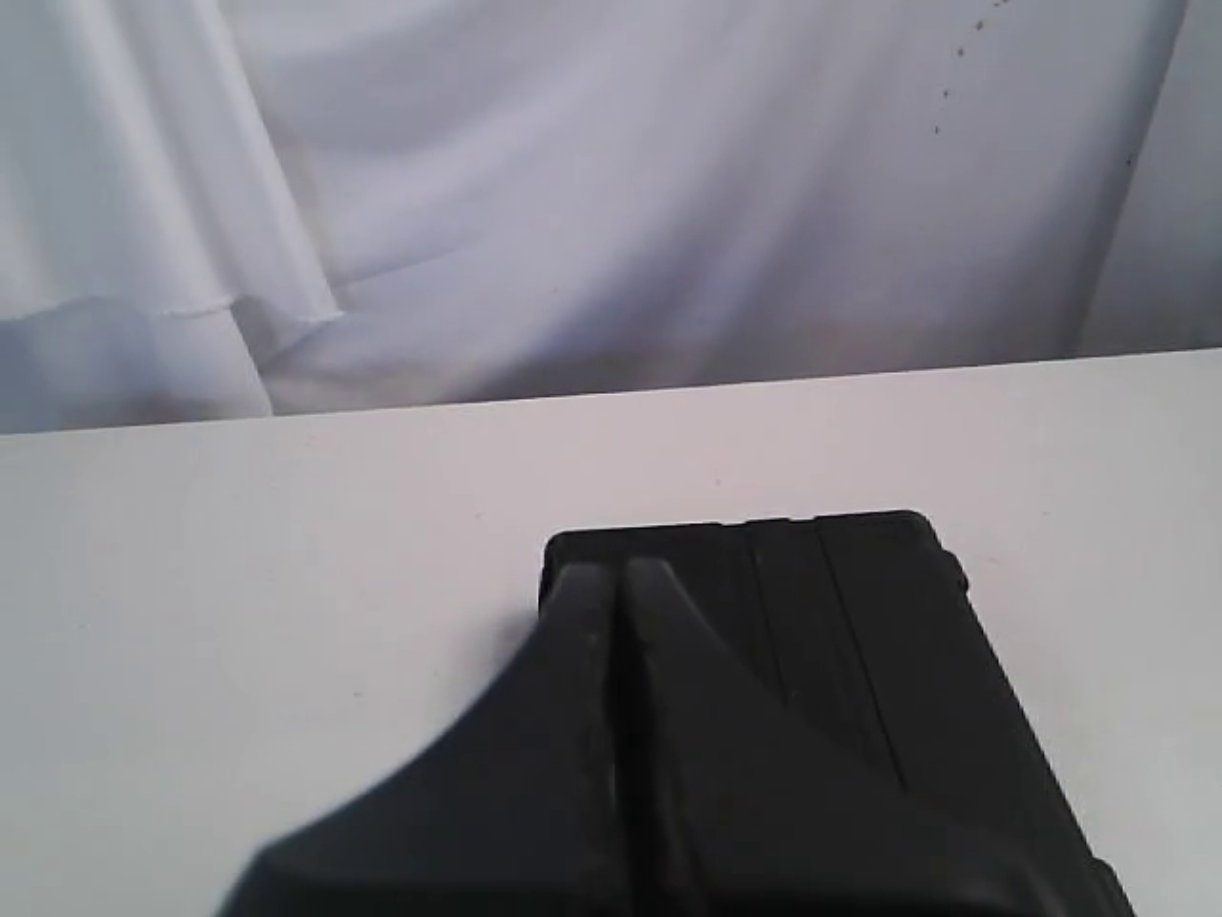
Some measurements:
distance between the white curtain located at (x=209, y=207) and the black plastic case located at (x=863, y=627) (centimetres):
63.2
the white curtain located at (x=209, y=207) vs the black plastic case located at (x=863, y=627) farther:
white curtain
